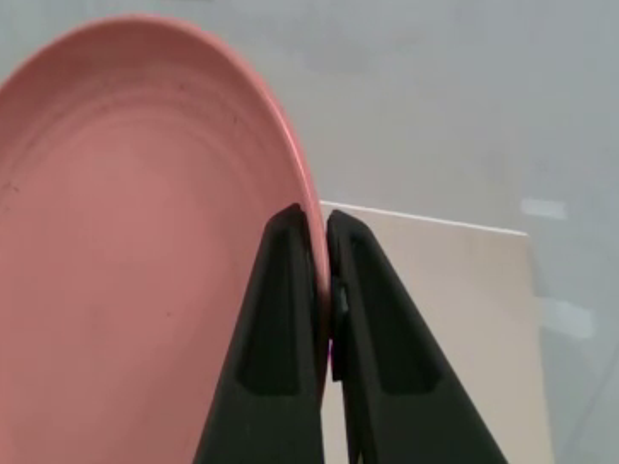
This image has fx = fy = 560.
Question: How far back from the lens is the pink plate at (94, 277) in cm? Reply in plain English.
Answer: The estimated depth of the pink plate at (94, 277) from the camera is 16.9 cm.

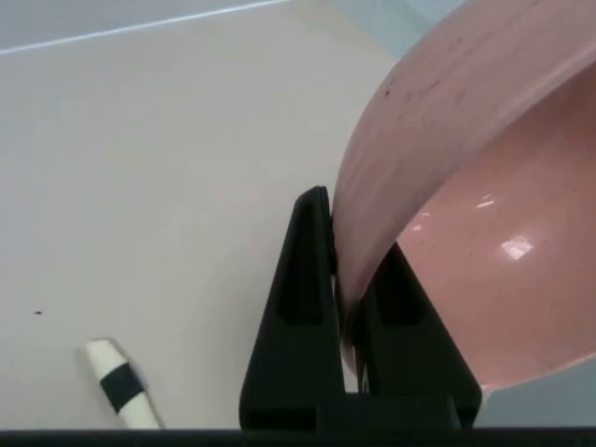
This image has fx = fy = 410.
Question: How far back from the lens is the spot at (236, 381) in cm? Reply in plain English.
Answer: The estimated depth of the spot at (236, 381) from the camera is 29.5 cm.

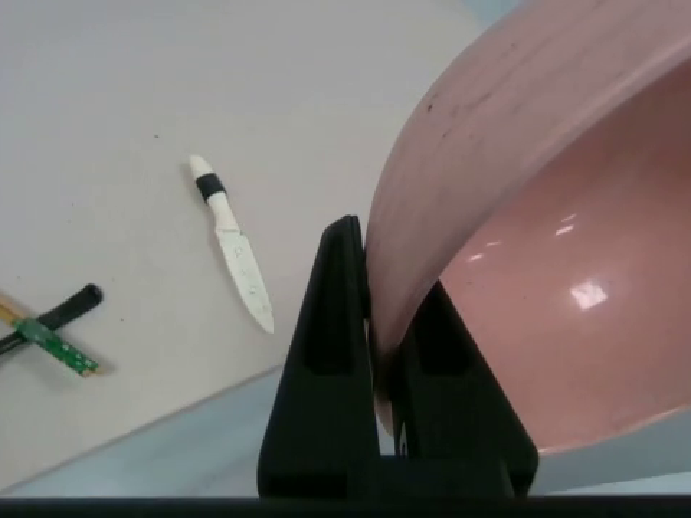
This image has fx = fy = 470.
Question: How far back from the lens is the spot at (102, 154) in cm? Reply in plain English.
Answer: The estimated depth of the spot at (102, 154) from the camera is 43.7 cm.

